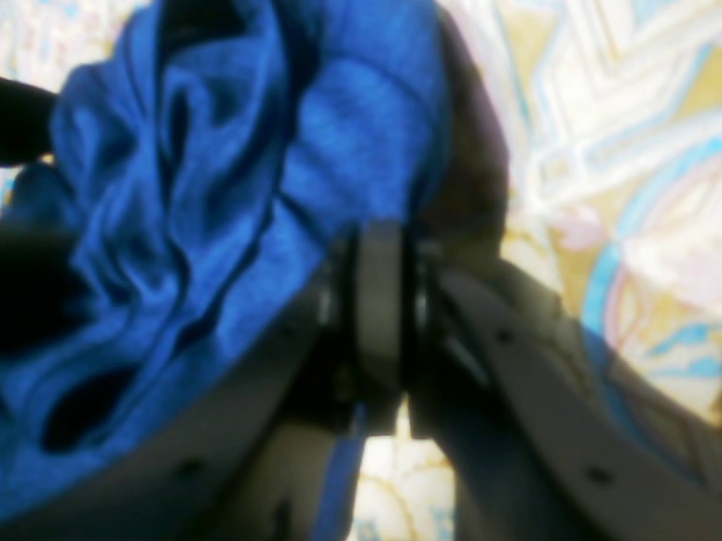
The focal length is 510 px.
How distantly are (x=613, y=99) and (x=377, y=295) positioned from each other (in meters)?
0.076

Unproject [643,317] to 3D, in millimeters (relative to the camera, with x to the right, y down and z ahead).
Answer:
(64, 11, 111)

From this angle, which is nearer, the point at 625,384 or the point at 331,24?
the point at 625,384

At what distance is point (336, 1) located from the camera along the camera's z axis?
13.9 centimetres

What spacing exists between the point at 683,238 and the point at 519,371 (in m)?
0.062

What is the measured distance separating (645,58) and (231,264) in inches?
4.67

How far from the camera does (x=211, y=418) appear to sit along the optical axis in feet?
0.218

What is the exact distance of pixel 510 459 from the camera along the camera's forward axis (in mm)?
70

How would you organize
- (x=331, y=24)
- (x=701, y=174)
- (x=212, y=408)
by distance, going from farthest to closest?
(x=331, y=24), (x=701, y=174), (x=212, y=408)

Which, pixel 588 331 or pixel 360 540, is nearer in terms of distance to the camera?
pixel 588 331

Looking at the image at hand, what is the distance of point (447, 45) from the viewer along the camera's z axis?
0.469 ft

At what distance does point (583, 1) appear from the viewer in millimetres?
125

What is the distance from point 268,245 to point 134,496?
9.7 cm

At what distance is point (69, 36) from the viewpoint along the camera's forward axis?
288 millimetres

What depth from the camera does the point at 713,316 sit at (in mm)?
103

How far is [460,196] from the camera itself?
0.136 meters

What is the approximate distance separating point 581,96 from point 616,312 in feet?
0.175

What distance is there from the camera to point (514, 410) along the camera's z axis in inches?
2.63

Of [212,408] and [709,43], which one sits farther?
[709,43]

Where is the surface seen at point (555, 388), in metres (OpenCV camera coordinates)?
(0.028, 0.017, 0.070)

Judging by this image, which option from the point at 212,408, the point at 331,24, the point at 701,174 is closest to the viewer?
the point at 212,408

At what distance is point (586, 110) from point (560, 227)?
1.14 inches

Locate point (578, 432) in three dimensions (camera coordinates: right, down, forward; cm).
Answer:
(2.8, 2.1, 6.2)
